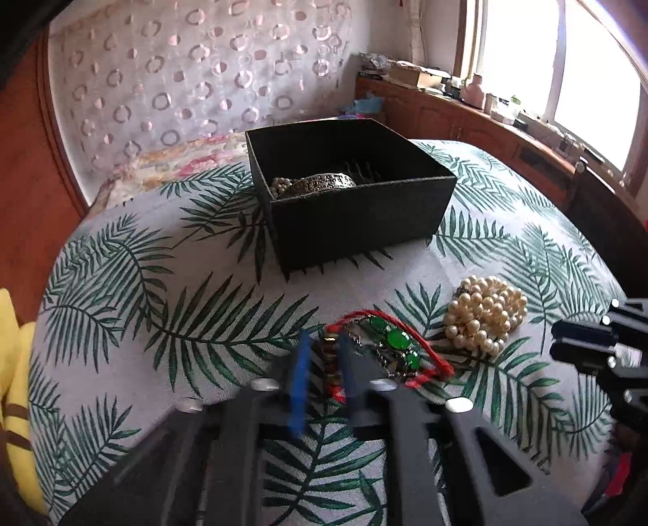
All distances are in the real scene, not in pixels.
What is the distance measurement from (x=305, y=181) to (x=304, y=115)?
2.089 metres

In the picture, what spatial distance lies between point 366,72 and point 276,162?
2150 mm

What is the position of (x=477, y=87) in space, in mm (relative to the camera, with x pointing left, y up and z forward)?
(-958, 1175, 987)

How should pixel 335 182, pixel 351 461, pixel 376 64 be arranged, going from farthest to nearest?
pixel 376 64, pixel 335 182, pixel 351 461

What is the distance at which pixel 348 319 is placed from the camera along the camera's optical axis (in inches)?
5.49

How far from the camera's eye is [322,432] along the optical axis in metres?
0.100

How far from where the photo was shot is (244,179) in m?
0.238

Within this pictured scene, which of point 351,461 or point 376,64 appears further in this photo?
point 376,64

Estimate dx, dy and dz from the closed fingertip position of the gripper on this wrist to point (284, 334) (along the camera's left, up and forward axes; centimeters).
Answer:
(2.1, 0.3, 0.2)

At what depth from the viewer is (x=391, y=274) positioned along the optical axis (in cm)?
16.2

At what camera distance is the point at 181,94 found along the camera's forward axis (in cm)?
121.7

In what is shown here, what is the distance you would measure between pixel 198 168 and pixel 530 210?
1.072m

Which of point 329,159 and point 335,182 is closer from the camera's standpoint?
point 335,182

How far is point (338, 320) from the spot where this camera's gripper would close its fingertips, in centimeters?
1.5

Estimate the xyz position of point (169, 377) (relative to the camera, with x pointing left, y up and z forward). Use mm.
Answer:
(86, -57, 111)

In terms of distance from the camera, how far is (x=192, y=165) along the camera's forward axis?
890 mm

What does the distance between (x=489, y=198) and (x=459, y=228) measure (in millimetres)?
99

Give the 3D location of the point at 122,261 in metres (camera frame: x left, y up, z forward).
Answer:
(0.175, 0.012, 0.163)

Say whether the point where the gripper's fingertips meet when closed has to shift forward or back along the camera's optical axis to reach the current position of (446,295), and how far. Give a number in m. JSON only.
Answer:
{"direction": "forward", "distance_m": 0.020}

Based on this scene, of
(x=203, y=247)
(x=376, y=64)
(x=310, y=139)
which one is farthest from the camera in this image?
(x=376, y=64)

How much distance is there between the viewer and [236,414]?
64 mm

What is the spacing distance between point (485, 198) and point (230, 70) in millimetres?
1935

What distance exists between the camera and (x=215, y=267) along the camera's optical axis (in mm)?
162

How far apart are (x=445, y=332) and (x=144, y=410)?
181 mm

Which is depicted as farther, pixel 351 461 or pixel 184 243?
pixel 184 243

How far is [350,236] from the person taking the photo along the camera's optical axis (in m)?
0.152

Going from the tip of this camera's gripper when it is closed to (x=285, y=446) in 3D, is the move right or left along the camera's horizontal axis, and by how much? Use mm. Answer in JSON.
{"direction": "left", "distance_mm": 17}
